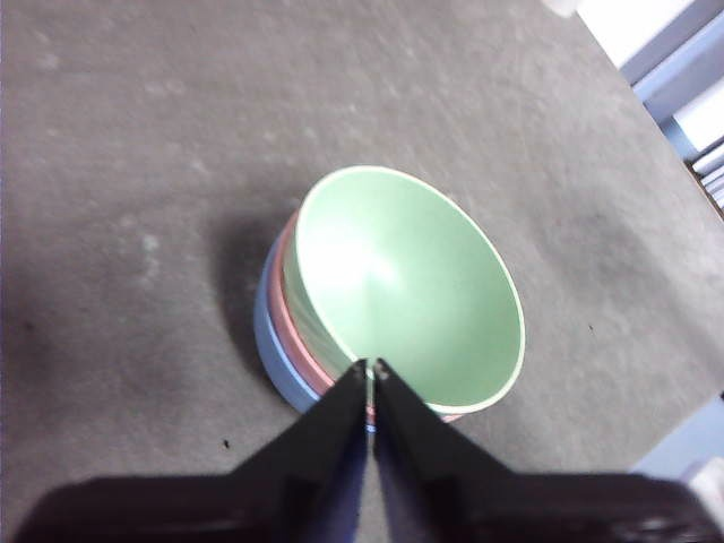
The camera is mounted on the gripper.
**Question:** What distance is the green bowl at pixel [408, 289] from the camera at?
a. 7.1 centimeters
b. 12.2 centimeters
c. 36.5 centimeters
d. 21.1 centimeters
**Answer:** c

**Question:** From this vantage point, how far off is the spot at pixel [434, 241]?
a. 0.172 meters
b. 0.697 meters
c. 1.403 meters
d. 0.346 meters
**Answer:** d

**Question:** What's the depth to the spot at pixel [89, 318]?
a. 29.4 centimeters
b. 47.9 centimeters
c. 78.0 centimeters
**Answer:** a

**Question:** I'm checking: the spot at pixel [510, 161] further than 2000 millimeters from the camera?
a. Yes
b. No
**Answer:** b

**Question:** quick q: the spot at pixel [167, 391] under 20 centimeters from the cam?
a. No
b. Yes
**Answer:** a

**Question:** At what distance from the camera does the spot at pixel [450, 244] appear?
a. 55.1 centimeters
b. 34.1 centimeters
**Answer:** b

